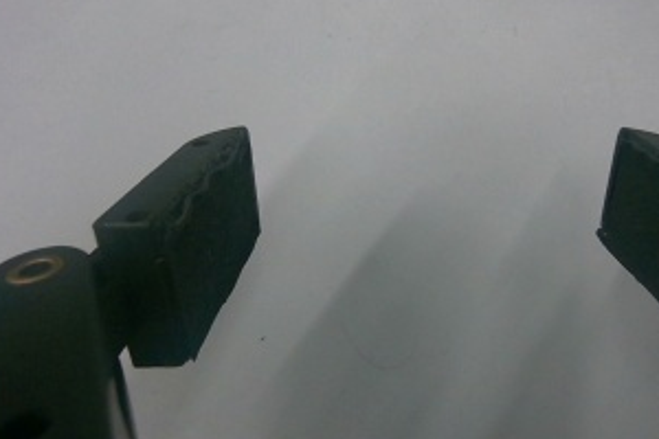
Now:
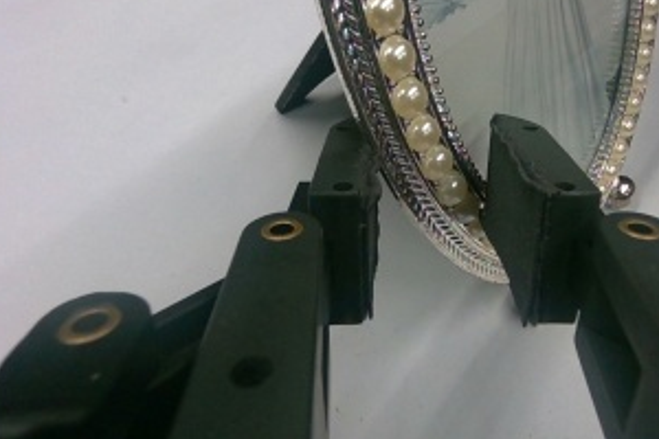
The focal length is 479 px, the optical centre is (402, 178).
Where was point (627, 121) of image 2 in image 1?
out of view
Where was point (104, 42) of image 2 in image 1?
out of view
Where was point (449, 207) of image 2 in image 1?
moved
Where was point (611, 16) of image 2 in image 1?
out of view
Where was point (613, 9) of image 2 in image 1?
out of view
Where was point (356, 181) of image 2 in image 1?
on the gripper
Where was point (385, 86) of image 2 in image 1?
out of view
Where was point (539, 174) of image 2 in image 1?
on the gripper
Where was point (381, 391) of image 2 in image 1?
[367, 23]
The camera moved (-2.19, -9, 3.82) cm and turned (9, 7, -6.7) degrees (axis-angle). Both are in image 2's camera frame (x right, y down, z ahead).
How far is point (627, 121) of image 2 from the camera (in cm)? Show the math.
In image 1: out of view, so can't triangulate
Depth: about 16.3 cm
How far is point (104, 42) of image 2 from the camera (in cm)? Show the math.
In image 1: out of view, so can't triangulate
Depth: about 22.4 cm
